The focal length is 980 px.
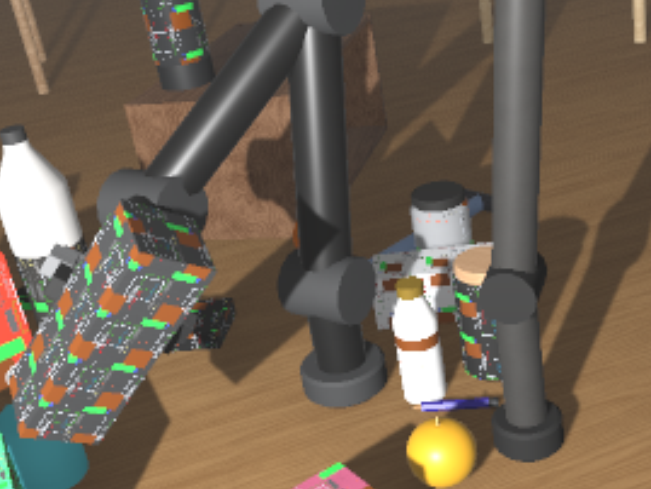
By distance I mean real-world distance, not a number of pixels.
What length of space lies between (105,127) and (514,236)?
5.111 feet

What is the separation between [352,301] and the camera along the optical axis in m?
1.08

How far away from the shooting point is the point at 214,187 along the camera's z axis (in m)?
1.56

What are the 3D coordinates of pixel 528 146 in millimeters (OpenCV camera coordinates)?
(178, -86, 844)

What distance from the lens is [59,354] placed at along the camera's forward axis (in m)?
0.82

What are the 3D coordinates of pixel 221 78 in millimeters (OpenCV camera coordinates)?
(-105, -169, 1012)

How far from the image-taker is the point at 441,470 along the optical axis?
942mm

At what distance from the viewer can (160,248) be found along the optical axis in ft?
2.57

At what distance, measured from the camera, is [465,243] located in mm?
1312

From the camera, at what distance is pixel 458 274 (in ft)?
3.54

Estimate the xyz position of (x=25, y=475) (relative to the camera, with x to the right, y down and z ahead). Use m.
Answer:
(-0.314, 0.243, 1.074)

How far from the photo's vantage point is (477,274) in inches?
41.76

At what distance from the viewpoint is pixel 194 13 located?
1.54 m
